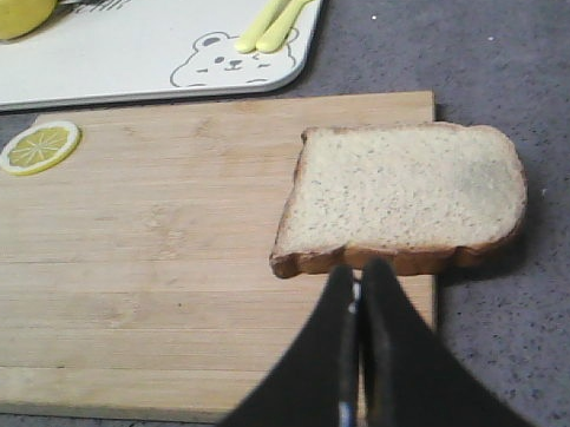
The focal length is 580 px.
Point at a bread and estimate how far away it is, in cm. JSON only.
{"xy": [403, 195], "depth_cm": 33.3}
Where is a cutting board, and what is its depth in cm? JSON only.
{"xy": [159, 234], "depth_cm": 36.3}
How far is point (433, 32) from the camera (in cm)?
52.1
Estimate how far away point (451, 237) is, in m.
0.305
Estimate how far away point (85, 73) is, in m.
0.553
